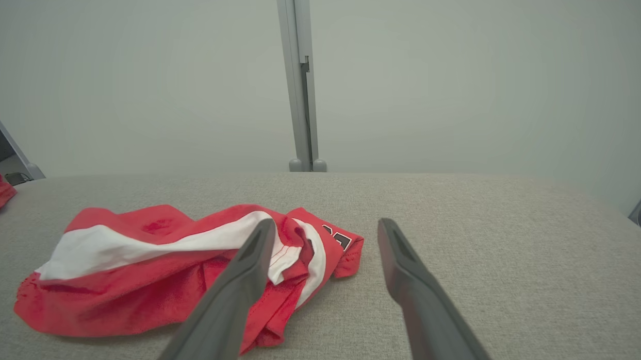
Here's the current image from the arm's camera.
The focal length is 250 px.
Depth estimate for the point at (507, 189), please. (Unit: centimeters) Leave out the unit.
35.5
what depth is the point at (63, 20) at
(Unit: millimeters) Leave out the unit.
634
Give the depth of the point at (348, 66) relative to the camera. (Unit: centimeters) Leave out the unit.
62.2
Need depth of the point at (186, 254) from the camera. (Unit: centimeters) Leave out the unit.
17.4
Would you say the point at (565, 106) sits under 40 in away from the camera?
yes
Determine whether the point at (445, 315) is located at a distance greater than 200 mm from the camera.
no
